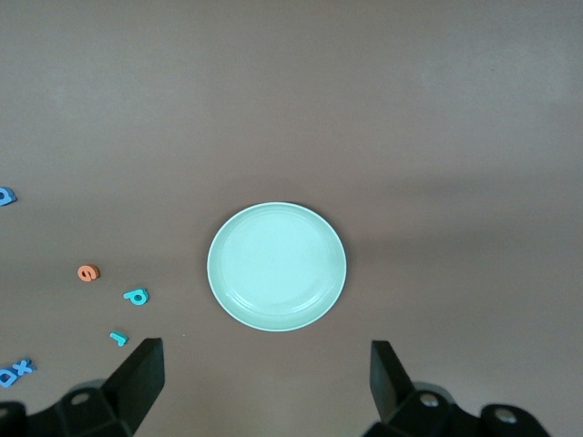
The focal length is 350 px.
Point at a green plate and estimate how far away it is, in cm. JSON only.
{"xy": [278, 266], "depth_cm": 52.4}
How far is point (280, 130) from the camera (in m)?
0.478
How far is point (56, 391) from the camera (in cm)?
58.1
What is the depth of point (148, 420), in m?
0.600
